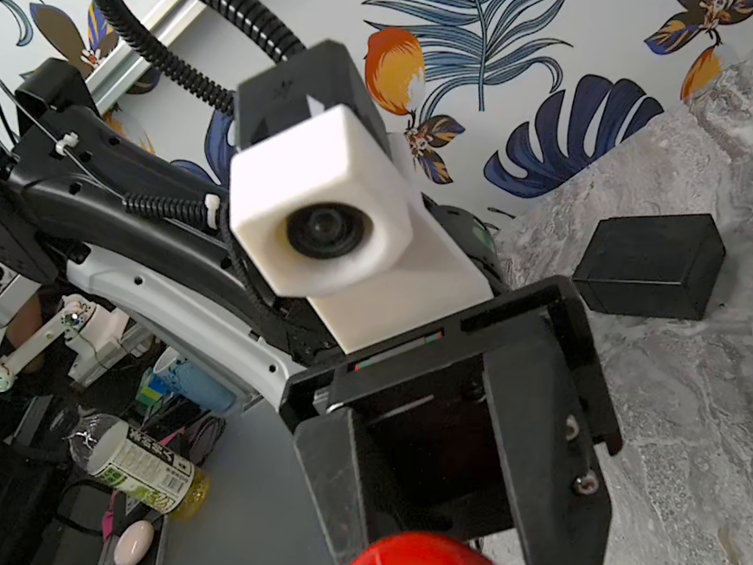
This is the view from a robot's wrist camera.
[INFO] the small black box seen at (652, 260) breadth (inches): 4.4
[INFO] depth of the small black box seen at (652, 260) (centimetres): 48.2
